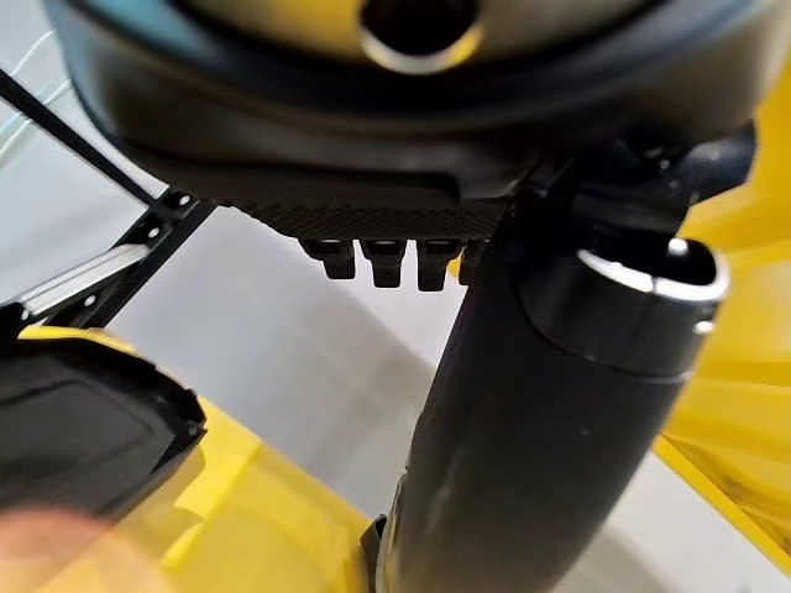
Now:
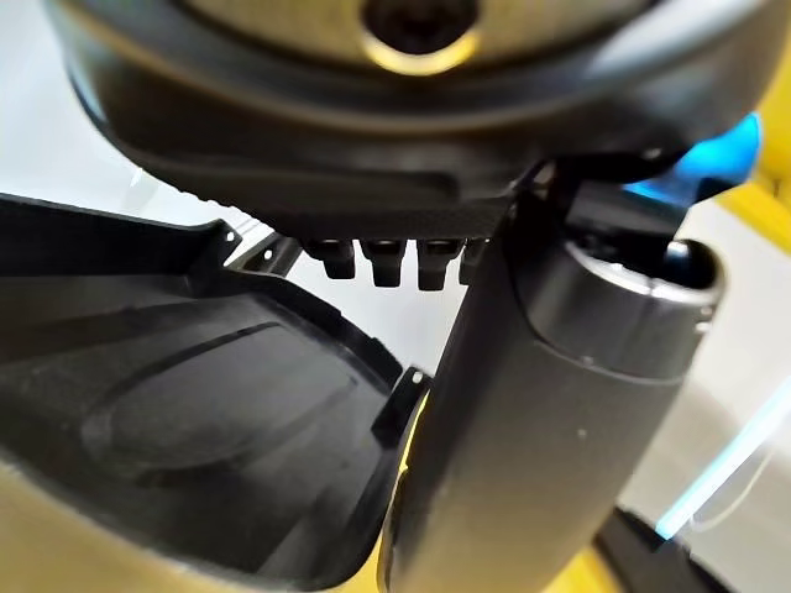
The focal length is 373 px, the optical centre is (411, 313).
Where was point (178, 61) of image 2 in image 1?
on the gripper
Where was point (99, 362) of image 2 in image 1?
out of view
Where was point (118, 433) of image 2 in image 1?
out of view
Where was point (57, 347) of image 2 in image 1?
out of view
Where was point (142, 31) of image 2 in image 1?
on the gripper
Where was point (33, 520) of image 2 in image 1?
out of view
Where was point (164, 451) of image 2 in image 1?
out of view
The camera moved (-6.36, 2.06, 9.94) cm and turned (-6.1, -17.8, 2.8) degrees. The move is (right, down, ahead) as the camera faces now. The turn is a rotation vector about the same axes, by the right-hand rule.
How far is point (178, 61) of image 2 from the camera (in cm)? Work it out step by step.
Same point in image 1: it moves with the camera, so can't triangulate
Depth by eye ≈ 4.6 cm
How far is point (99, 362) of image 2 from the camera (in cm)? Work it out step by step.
Same point in image 1: out of view, so can't triangulate
Depth by eye ≈ 13.6 cm
